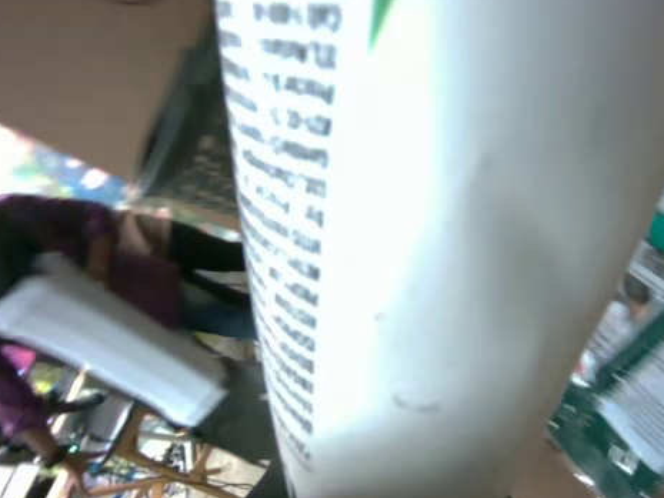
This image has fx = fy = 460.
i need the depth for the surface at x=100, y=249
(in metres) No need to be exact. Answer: Measured from the camera, the surface at x=100, y=249 is 1.48 m away.
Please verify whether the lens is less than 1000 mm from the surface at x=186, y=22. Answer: Yes
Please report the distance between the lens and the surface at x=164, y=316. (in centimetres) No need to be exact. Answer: Measured from the camera, the surface at x=164, y=316 is 159 cm away.
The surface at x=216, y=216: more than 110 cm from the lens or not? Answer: No
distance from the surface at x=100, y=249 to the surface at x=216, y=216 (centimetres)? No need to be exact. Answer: Measured point to point, the surface at x=100, y=249 and the surface at x=216, y=216 are 100 cm apart.
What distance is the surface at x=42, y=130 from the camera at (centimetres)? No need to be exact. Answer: Relative to the camera, the surface at x=42, y=130 sits at a depth of 87 cm.
